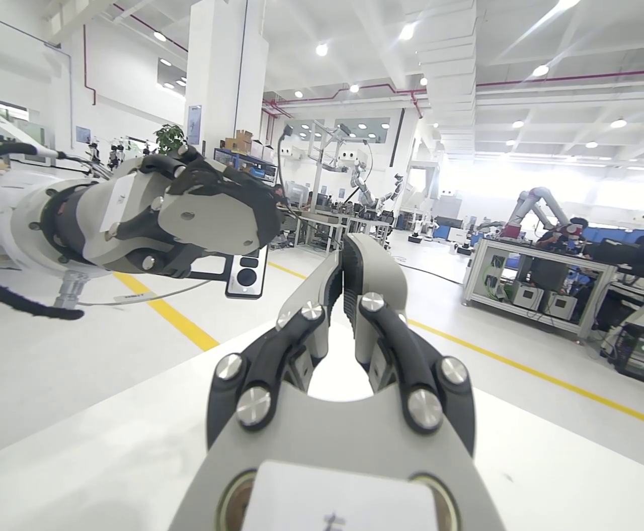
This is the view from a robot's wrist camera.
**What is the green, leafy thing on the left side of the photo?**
It is a plant.

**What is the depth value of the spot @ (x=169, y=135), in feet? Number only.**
14.6

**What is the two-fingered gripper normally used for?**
It is used for grasping and holding objects.

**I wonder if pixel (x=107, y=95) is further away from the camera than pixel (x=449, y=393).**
Yes

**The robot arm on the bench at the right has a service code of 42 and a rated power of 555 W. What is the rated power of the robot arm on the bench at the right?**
Its rated power is 555 W.

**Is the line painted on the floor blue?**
No, it's yellow.

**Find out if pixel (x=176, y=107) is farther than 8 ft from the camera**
Yes

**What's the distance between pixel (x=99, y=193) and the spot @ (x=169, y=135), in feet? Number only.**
19.1

